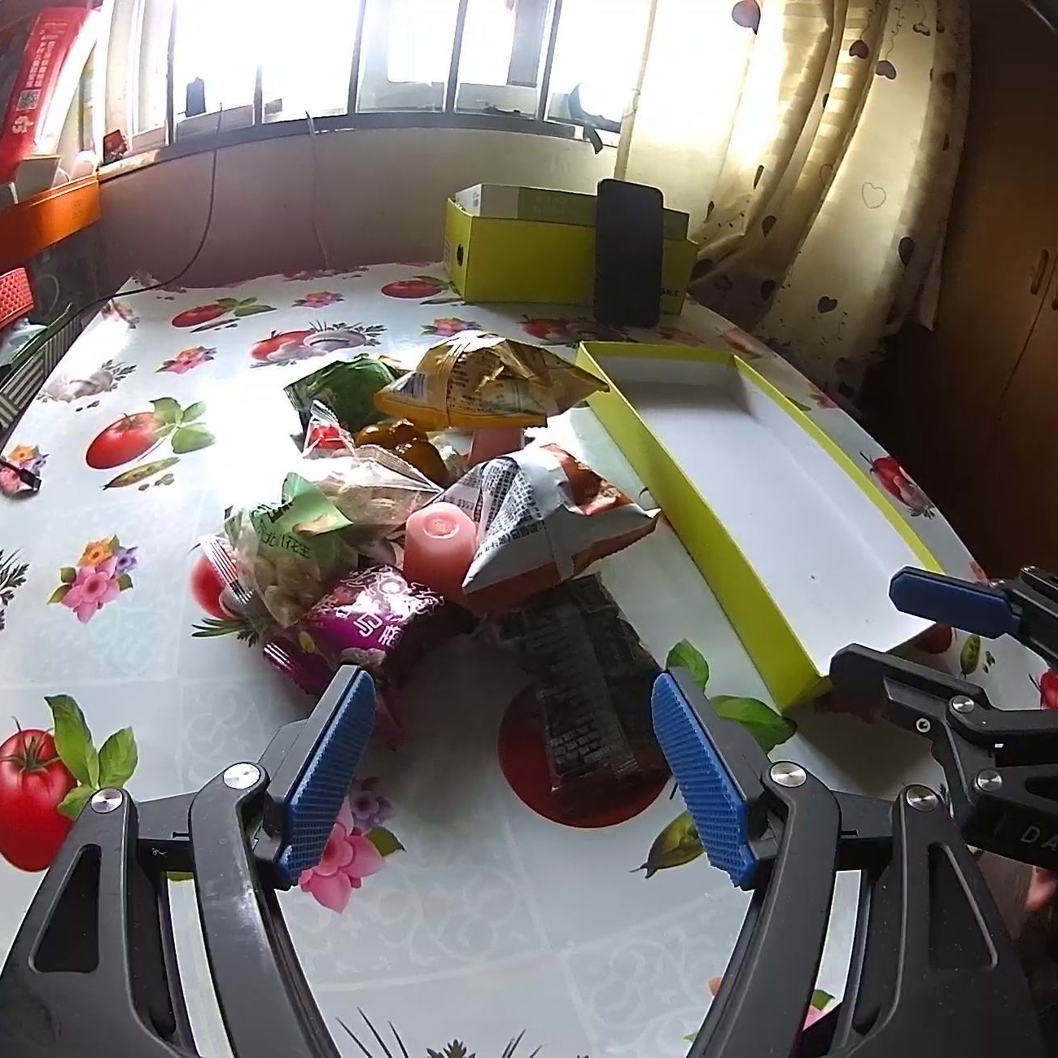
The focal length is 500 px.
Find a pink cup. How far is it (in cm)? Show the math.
Position in the image: (439, 540)
Edges: (434, 591), (446, 502)
Apparent size = sqrt((446 - 434)^2 + (591 - 502)^2) = 90 px
Actual size ≈ 3.7 cm
Depth = focal length * actual size / apparent size = 500 * 3.7 / 90 = 20.6 cm
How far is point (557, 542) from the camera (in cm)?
18.2
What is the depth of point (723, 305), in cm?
77.3
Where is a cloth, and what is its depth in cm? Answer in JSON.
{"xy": [104, 618], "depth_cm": 18.2}
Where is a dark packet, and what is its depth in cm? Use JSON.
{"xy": [584, 684], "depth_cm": 17.6}
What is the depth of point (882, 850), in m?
0.054
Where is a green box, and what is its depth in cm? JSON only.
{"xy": [520, 252], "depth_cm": 44.9}
